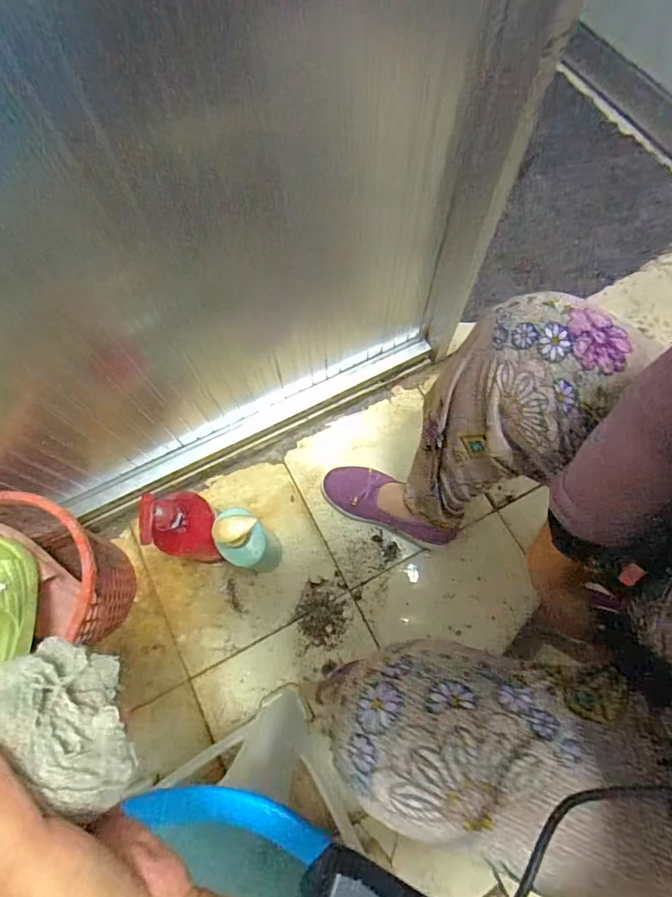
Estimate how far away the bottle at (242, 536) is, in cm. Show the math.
Endpoints: (213, 541), (279, 542)
Physical span ≈ 10.0 cm
Span in the image = √((279 − 213)² + (542 − 541)²) = 66 px
Focal length ≈ 470 px
Depth = focal length × physical span / span in the image = 470 × 10.0 / 66 = 71.2 cm
